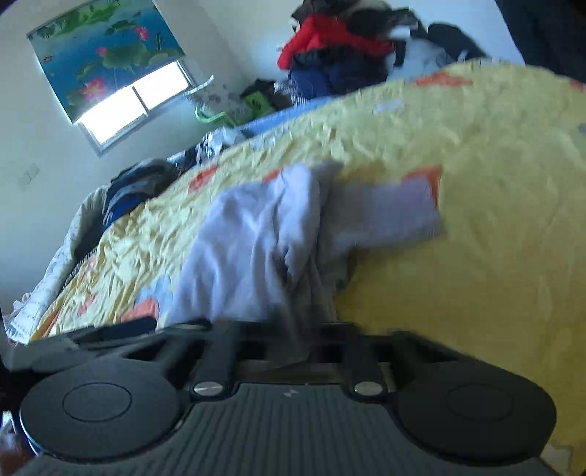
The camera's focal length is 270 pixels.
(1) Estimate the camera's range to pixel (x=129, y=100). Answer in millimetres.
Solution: ~1770 millimetres
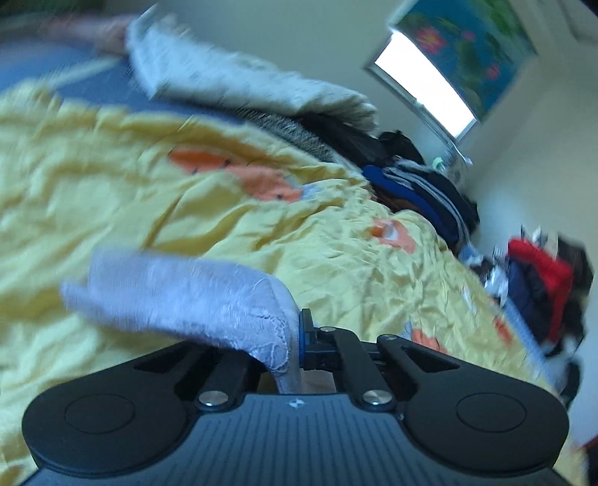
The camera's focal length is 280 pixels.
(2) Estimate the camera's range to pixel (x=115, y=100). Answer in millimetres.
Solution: ~324 millimetres
